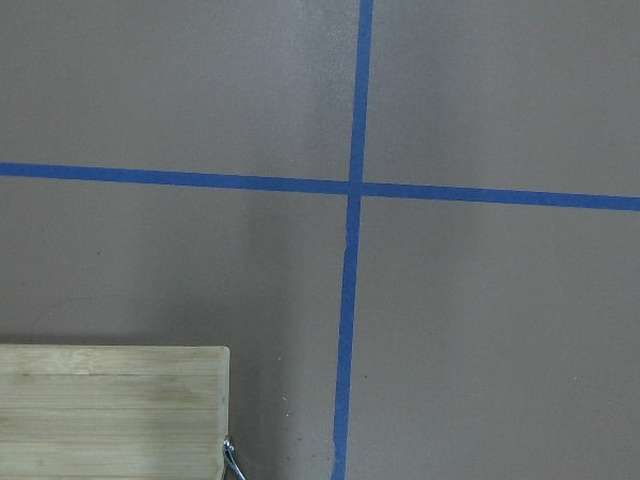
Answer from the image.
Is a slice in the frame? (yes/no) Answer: No.
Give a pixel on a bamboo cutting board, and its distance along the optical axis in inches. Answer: (x=102, y=417), 13 in
